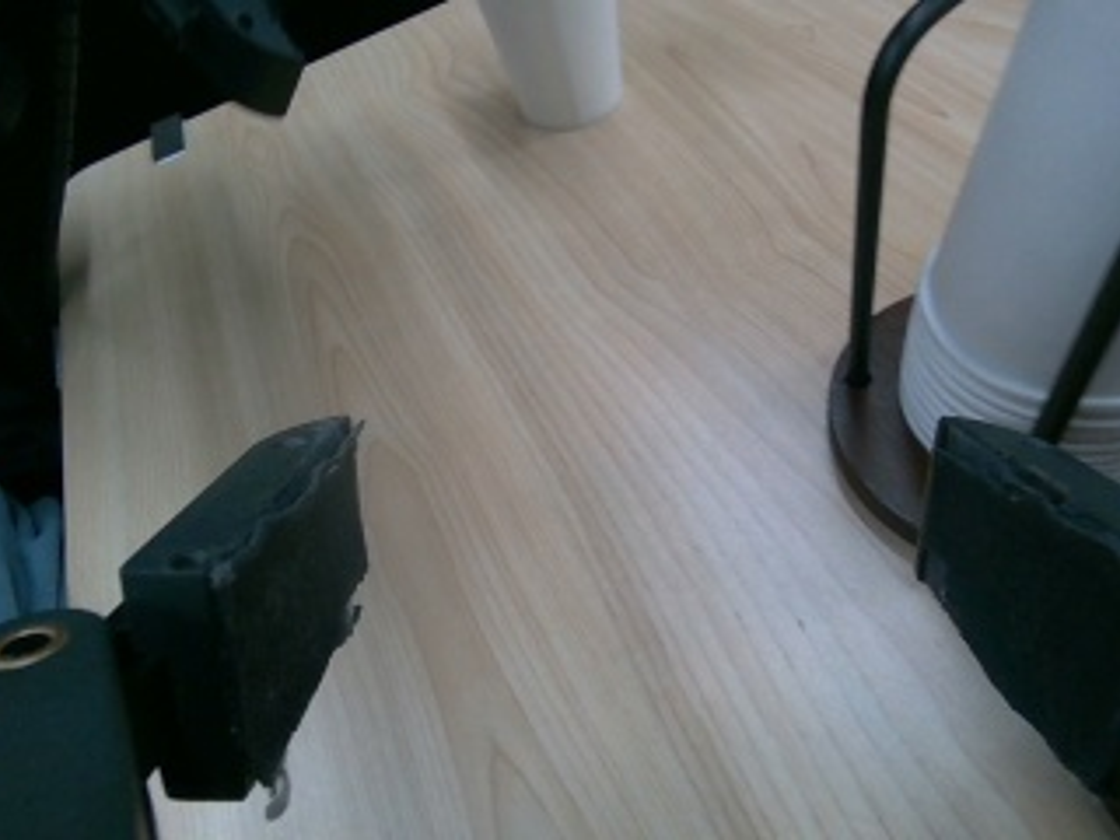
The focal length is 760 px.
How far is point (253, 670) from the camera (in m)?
0.07
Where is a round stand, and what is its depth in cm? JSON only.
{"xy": [883, 460], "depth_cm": 23.1}
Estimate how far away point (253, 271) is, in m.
0.37
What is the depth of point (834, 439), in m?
0.24
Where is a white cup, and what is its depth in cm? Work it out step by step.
Pixel: (558, 40)
Edges: (505, 64), (617, 64)
Apparent size = 617 - 505 = 112 px
Physical size ≈ 5.4 cm
Depth = focal length * physical size / apparent size = 760 * 5.4 / 112 = 36.6 cm
